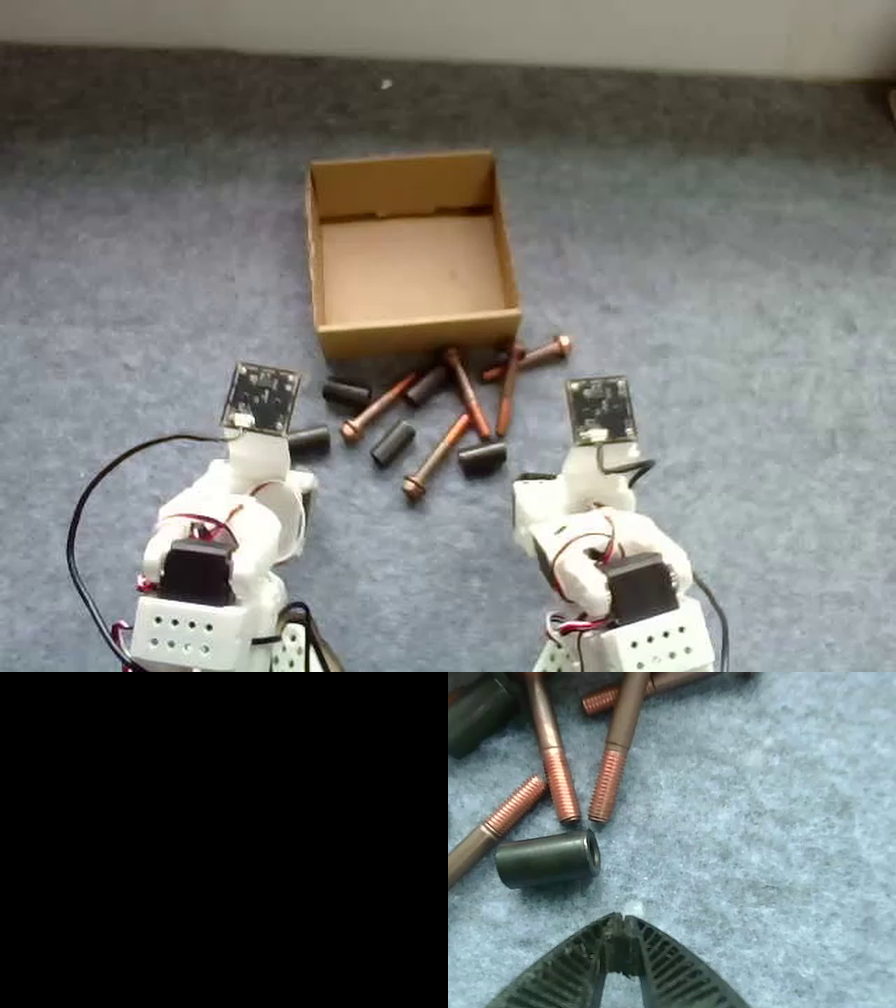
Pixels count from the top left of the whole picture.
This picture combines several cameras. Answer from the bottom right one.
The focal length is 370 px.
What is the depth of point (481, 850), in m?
0.144
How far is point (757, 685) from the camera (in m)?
0.148
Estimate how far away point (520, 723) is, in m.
0.158
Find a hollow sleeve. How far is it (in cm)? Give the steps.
Position in the image: (547, 860)
Edge pixels: (496, 866), (600, 852)
Span in the image = √((600 − 496)² + (866 − 852)²) = 105 px
Actual span ≈ 3.7 cm
Depth = focal length × actual span / span in the image = 370 × 3.7 / 105 = 13.0 cm
